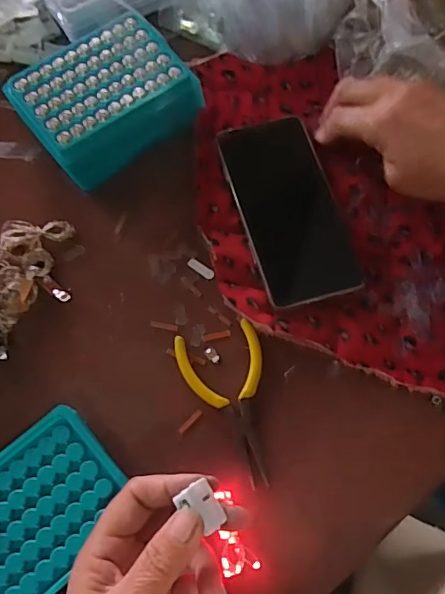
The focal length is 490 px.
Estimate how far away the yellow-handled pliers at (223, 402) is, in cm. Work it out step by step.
Edge pixels: (177, 335), (266, 485)
Actual size across the line of sight ≈ 12.7 cm
Size in the image = √((266 - 177)² + (485 - 335)²) = 174 px
Depth = focal length × actual size / size in the image = 490 × 12.7 / 174 = 35.8 cm
